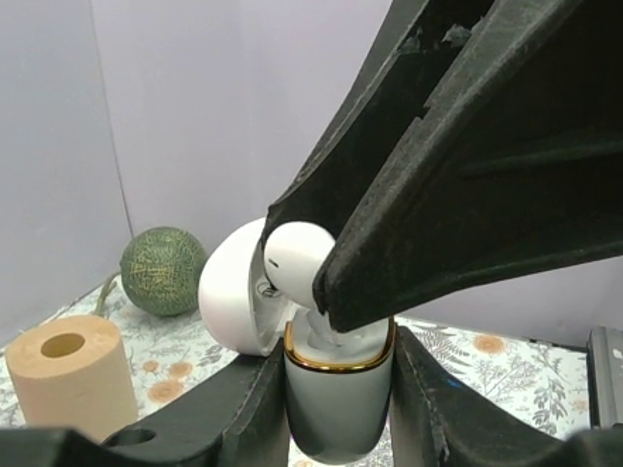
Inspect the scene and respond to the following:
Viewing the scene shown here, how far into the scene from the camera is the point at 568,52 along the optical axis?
104 millimetres

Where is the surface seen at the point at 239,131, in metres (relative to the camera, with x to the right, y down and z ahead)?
(-0.101, -0.144, 0.808)

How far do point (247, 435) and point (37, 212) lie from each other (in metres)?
0.798

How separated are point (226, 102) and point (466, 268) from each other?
730mm

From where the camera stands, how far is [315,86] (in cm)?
73.8

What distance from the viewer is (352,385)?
4.16 inches

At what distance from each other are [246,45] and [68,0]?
256 millimetres

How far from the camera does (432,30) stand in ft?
0.403

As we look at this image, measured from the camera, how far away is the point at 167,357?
707 millimetres

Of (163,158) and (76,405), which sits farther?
(163,158)

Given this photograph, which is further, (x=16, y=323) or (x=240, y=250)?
(x=16, y=323)

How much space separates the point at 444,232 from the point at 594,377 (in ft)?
2.166

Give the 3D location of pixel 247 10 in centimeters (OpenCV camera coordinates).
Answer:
(-8.0, -28.5, 73.2)

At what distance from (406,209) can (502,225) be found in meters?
0.025

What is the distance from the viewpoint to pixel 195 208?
895mm

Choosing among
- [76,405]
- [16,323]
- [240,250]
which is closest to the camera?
[240,250]

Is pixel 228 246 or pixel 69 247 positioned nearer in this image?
pixel 228 246

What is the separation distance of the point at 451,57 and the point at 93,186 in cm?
83.9

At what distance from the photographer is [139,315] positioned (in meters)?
0.798

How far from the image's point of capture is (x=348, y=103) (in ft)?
0.401

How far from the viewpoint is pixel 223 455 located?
0.067 m

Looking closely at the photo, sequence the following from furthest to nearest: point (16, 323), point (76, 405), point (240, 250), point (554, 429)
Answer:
1. point (16, 323)
2. point (554, 429)
3. point (76, 405)
4. point (240, 250)

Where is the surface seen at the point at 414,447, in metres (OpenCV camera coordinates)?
(0.016, 0.033, 0.084)
